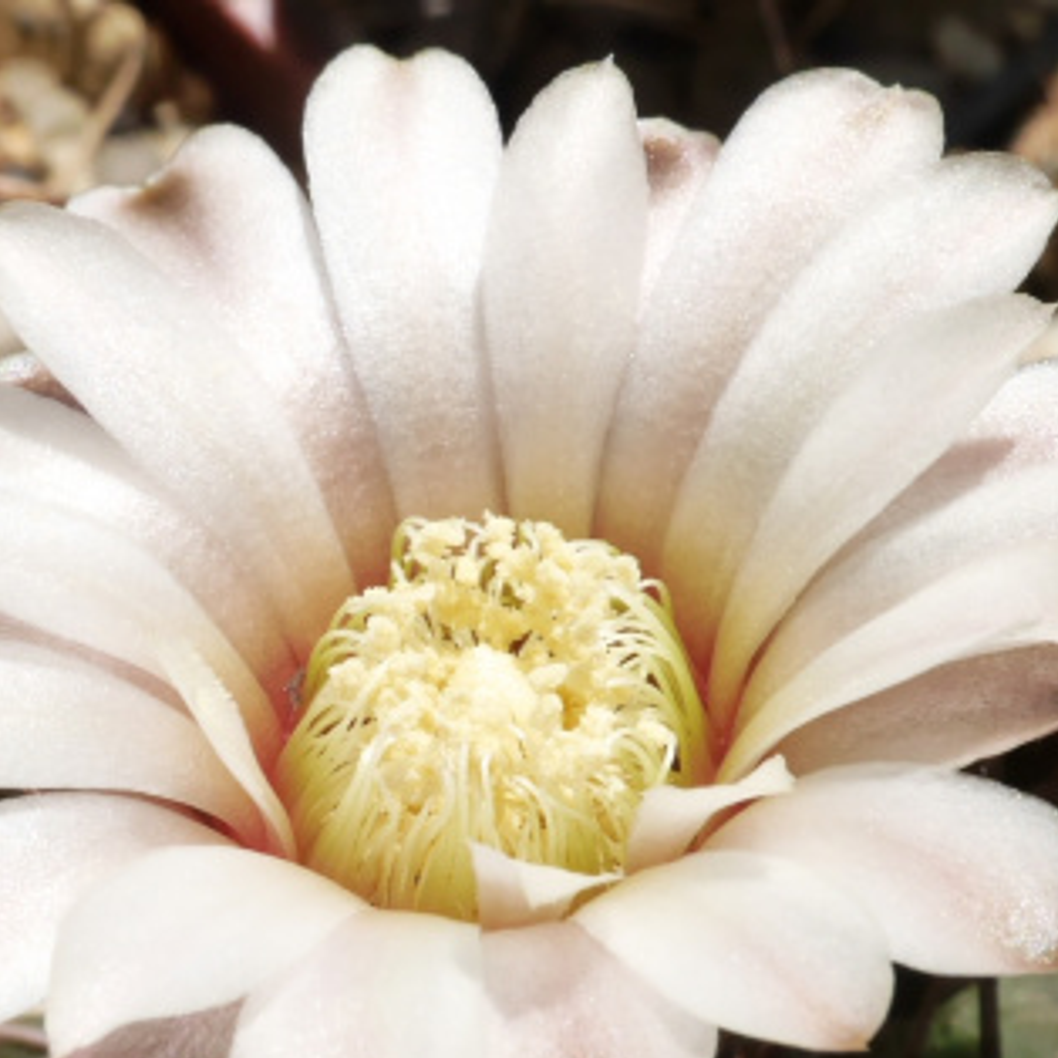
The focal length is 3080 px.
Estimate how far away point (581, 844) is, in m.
0.11
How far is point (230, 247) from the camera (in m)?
0.11
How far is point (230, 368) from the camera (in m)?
0.10
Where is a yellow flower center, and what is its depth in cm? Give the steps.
Pixel: (486, 712)
Opposite edges: (298, 837), (665, 598)
Size in the image = √((665 − 298)² + (837 − 598)²) = 438 px
True size ≈ 1.5 cm
Depth = focal length × true size / size in the image = 3080 × 1.5 / 438 = 10.5 cm
